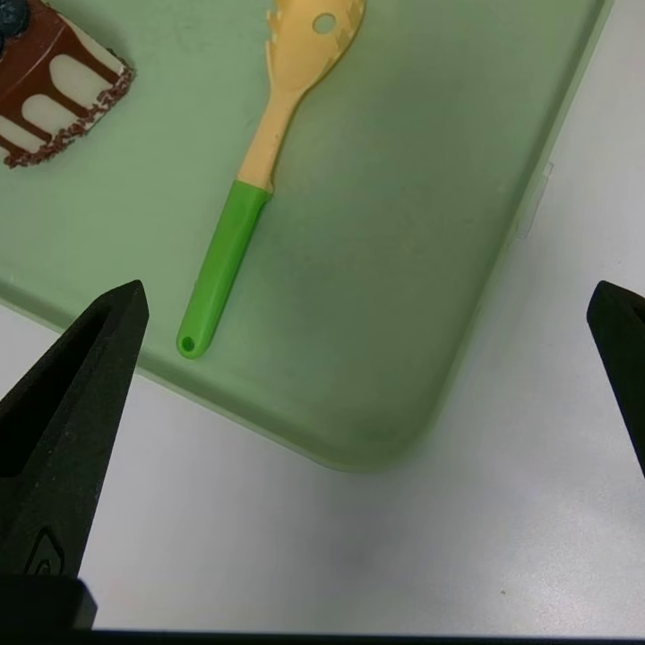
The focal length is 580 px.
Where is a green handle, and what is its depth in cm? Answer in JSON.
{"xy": [249, 198], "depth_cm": 23.8}
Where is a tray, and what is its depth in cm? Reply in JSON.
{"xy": [416, 150], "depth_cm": 23.4}
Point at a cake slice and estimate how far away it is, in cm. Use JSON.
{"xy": [34, 79], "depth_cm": 23.7}
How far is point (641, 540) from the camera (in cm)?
20.7
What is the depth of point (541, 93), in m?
0.222
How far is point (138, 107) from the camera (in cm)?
26.9
